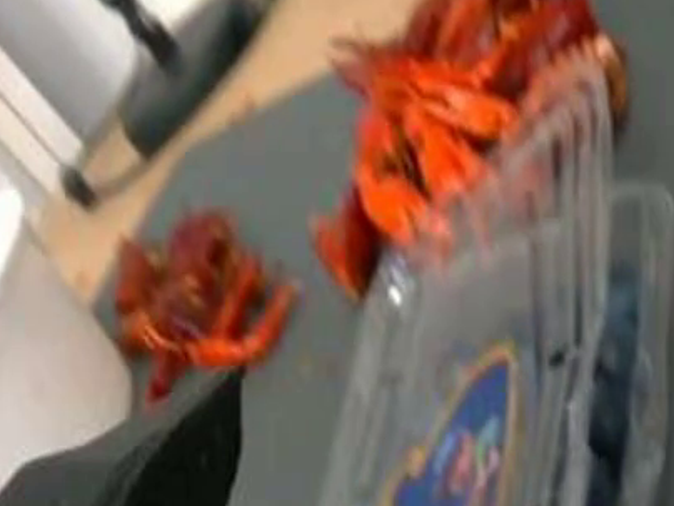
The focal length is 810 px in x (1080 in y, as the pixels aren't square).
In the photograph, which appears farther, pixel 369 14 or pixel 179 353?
pixel 369 14

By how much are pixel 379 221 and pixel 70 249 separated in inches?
19.40

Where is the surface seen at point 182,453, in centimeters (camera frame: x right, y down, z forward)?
(-1.8, 1.9, 10.3)

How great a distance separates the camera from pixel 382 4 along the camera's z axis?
1.862ft

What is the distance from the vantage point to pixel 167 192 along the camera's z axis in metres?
0.649

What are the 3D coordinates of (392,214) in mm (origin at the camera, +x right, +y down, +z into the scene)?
(23, -11, 329)

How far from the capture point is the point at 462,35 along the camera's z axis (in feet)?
1.241

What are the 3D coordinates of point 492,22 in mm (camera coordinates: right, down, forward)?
(72, -79, 373)

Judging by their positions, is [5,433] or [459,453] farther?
[5,433]

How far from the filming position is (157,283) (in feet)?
1.638

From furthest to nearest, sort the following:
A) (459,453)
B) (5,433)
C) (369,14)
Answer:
(369,14), (5,433), (459,453)

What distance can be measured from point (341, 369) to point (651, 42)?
161mm

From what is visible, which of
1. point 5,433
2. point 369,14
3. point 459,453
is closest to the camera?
point 459,453

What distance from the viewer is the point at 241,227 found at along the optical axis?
1.662 ft

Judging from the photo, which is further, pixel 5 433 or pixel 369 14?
pixel 369 14

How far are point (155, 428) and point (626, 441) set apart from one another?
0.480 feet

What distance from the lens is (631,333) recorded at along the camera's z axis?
0.728 feet

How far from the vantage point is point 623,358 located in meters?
0.214

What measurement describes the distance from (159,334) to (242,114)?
0.725ft

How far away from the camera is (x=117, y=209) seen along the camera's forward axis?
2.397ft

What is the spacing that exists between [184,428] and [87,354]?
35.9cm

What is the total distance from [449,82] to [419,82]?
0.015m

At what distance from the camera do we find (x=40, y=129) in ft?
3.360
